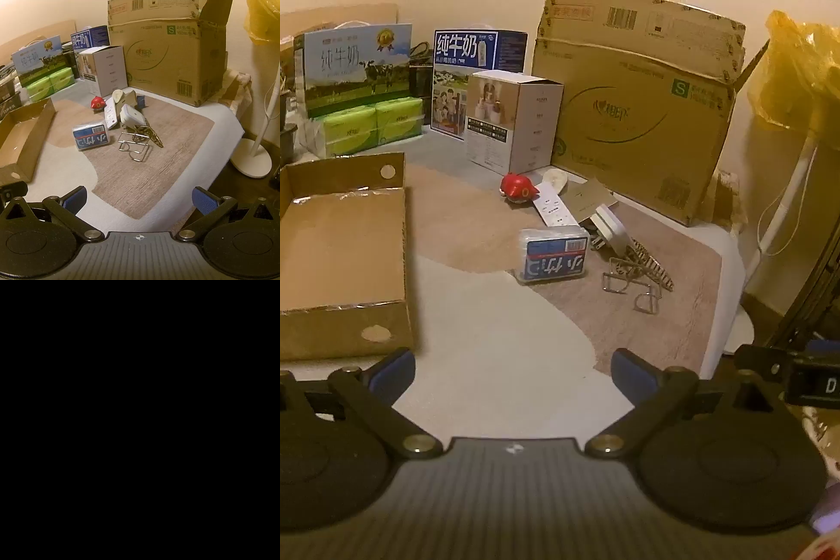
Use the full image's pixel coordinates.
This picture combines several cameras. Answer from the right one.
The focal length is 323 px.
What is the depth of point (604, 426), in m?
0.241
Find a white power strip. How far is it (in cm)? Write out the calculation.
Pixel: (554, 206)
Edges: (540, 216), (562, 201)
Apparent size = sqrt((562 - 540)^2 + (216 - 201)^2) = 27 px
Actual size ≈ 4.0 cm
Distance from the camera = focal length * actual size / apparent size = 323 * 4.0 / 27 = 47.9 cm
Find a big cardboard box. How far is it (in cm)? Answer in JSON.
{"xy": [643, 116], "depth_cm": 48.0}
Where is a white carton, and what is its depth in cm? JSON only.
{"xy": [514, 120], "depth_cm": 50.8}
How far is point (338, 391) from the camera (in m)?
0.077
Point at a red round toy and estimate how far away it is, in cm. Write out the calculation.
Pixel: (517, 186)
Edges: (503, 178), (533, 199)
Apparent size = sqrt((533 - 503)^2 + (199 - 178)^2) = 37 px
Actual size ≈ 5.9 cm
Distance from the camera = focal length * actual size / apparent size = 323 * 5.9 / 37 = 51.5 cm
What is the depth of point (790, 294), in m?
0.940
